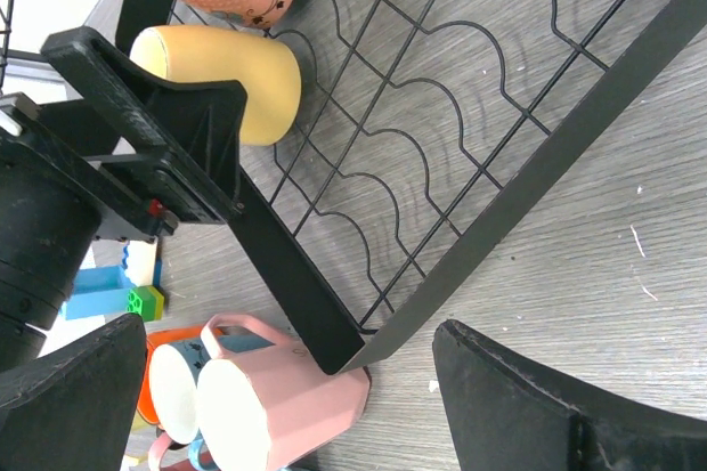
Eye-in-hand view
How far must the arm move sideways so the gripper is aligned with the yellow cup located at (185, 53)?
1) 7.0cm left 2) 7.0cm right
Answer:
1) 7.0cm left
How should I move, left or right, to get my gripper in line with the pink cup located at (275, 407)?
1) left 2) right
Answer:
1) left
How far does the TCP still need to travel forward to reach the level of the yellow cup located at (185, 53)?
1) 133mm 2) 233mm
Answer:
2) 233mm
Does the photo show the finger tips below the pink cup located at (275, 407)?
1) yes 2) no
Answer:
2) no
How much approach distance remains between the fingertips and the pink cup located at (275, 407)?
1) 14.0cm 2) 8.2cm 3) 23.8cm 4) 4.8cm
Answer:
4) 4.8cm
